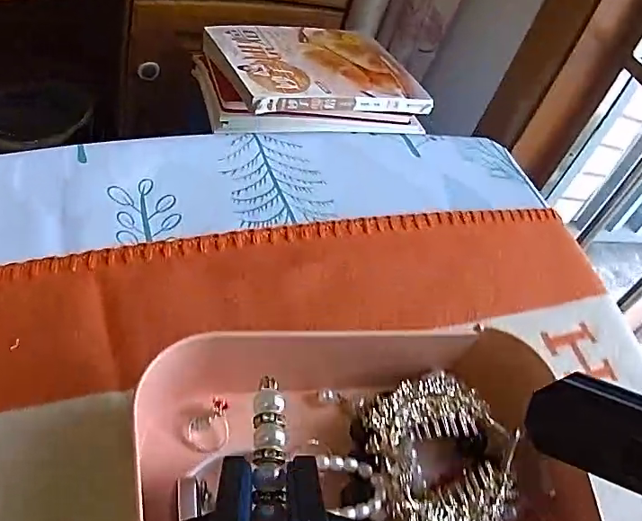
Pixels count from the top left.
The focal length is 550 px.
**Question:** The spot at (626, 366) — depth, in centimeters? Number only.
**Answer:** 31

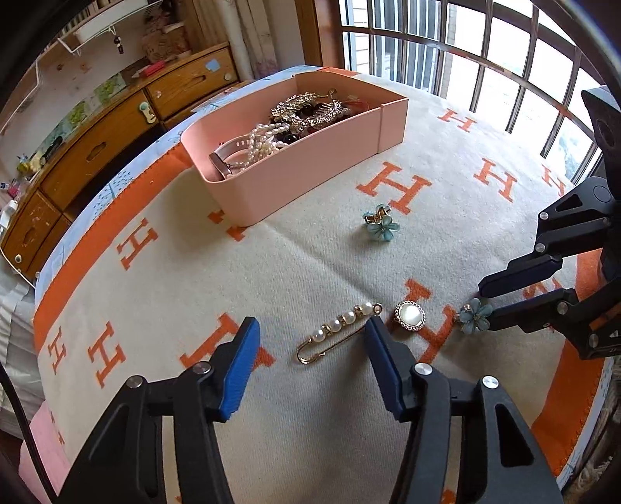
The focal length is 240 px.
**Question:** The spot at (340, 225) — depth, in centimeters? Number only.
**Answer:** 16

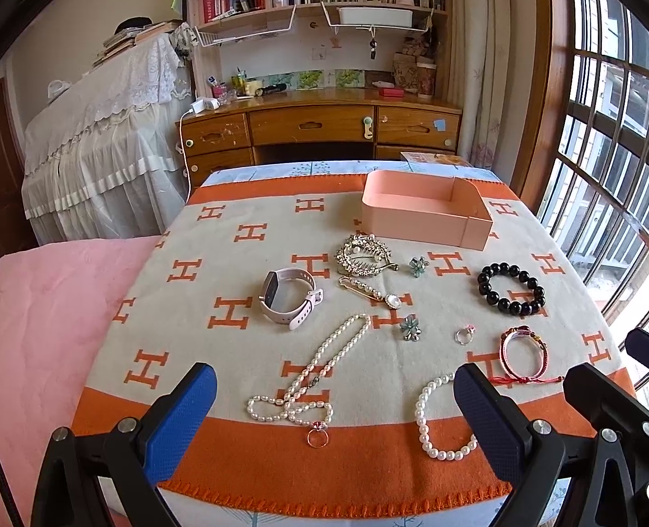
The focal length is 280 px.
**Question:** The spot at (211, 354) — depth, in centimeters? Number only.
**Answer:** 25

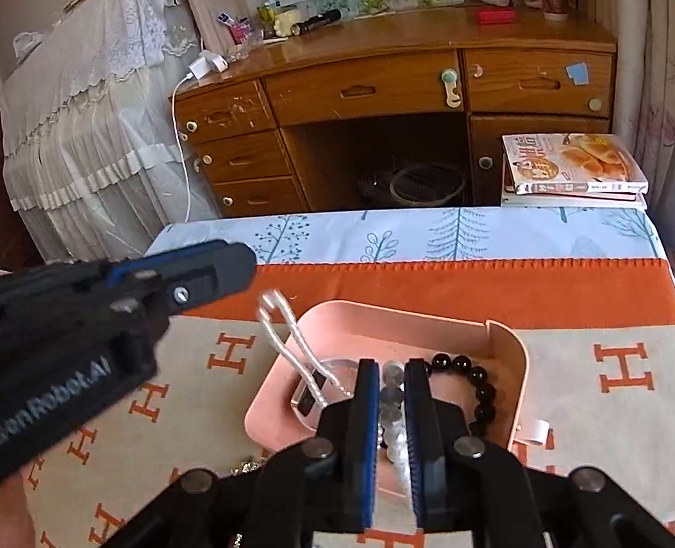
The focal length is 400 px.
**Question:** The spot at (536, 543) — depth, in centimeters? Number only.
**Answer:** 4

